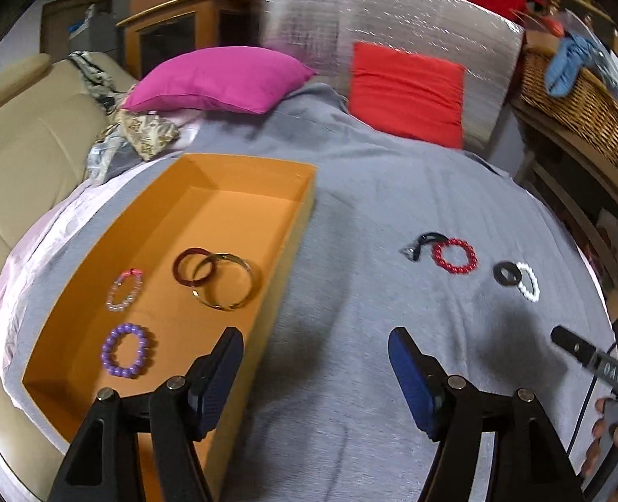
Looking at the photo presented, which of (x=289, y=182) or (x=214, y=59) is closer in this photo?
(x=289, y=182)

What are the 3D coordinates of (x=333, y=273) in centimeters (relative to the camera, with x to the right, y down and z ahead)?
(2.6, 2.4, 27.5)

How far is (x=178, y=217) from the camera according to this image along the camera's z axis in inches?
12.44

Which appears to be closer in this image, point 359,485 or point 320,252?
point 359,485

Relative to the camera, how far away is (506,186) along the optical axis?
0.509 m

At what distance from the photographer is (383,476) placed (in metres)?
0.138

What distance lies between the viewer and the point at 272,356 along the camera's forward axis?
0.206m

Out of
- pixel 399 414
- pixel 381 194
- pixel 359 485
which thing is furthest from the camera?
pixel 381 194

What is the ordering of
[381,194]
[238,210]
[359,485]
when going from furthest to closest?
[381,194]
[238,210]
[359,485]

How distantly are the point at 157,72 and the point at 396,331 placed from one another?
2.170 ft

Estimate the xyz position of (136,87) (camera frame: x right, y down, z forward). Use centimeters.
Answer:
(-41.0, -39.8, 42.1)

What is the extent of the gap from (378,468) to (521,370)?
0.624 ft

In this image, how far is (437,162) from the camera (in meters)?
0.518

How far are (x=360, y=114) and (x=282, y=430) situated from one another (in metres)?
0.792

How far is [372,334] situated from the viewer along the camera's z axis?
0.735ft

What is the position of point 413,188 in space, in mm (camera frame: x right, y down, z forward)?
(178, -109, 410)

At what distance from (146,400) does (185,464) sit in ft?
0.119

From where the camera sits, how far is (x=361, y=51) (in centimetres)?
69.1

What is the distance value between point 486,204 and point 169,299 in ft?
1.772

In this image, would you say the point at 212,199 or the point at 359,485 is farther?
the point at 212,199

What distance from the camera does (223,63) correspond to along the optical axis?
1.349 feet

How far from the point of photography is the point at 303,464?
0.478ft

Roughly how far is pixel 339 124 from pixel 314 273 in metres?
0.420
